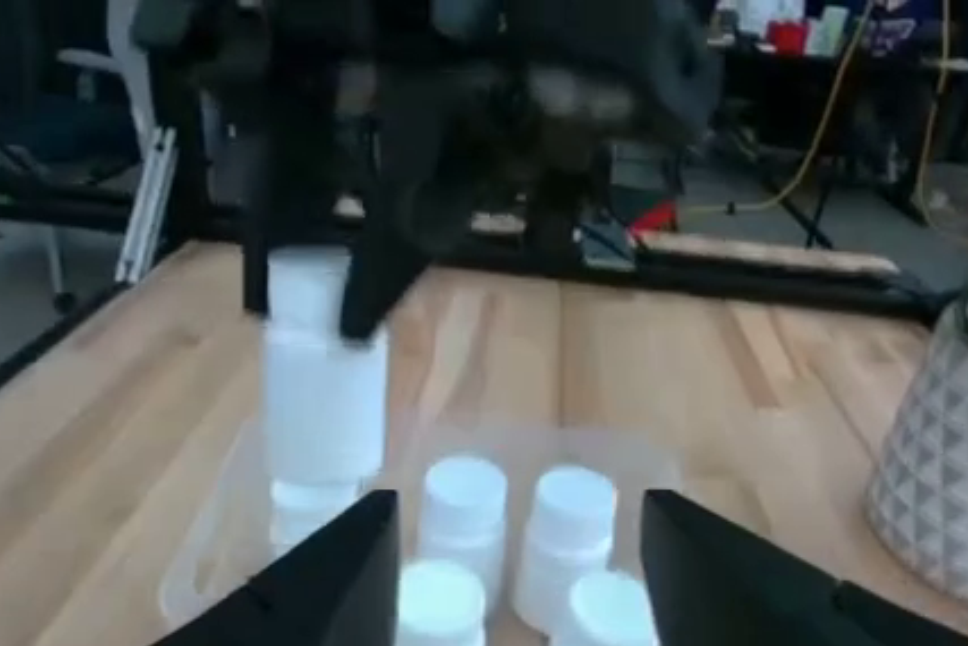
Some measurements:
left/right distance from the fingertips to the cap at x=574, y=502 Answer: 3.5 centimetres to the right
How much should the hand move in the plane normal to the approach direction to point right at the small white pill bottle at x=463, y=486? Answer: 1.3 centimetres to the left, 8.9 centimetres down
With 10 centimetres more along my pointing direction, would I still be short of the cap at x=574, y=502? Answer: yep
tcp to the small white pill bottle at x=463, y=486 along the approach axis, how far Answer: around 18.8 centimetres
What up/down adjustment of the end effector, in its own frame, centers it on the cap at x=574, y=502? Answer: 9.4 centimetres down
